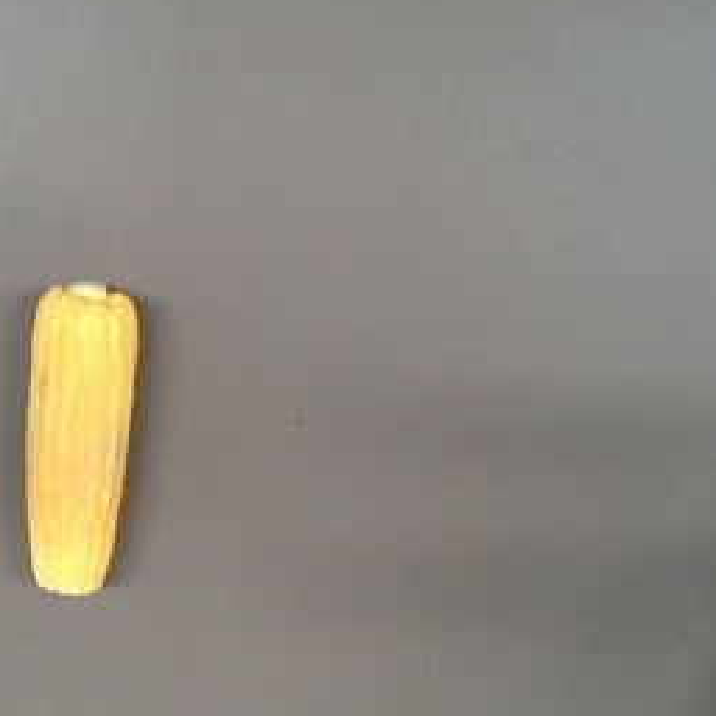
The span of the yellow ribbed corn cob from edge to edge is 0.047 metres.
The longest visible dimension of the yellow ribbed corn cob is 0.155 metres.
